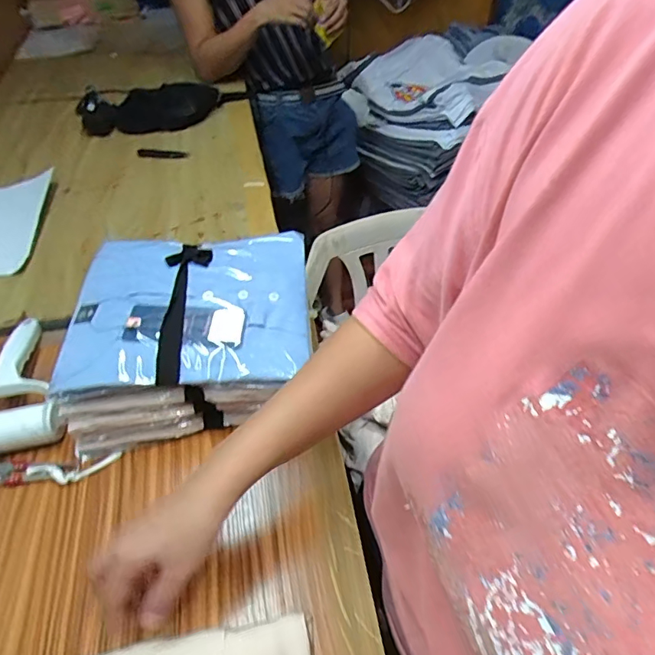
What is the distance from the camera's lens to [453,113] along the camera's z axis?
4.731 ft

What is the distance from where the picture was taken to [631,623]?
0.527 feet

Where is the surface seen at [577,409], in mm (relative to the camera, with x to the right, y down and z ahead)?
(95, 31, 183)

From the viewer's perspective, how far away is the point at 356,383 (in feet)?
1.275

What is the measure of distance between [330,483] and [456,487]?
276 mm

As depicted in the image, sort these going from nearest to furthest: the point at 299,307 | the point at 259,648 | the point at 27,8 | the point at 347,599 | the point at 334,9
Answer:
the point at 259,648, the point at 347,599, the point at 299,307, the point at 334,9, the point at 27,8

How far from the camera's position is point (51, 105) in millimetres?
1098

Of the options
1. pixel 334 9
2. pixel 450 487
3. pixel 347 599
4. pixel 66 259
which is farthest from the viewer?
pixel 334 9

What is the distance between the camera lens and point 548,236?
192 millimetres

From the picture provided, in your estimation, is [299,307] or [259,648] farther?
[299,307]

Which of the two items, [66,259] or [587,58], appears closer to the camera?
[587,58]

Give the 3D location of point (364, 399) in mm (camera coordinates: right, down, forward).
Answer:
(30, 59, 394)

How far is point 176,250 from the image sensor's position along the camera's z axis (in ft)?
1.808

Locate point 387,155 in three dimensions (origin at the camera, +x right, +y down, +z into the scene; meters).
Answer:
(0.186, -0.533, 1.493)

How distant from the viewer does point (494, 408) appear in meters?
0.209

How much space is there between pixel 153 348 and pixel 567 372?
39.0cm

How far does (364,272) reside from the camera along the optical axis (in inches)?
39.75

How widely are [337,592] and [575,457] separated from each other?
0.313 metres

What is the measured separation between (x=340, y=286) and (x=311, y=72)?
0.731m

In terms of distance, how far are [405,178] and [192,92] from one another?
0.722 meters

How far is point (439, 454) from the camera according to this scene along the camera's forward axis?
0.755 feet

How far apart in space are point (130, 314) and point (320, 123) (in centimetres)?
104.8
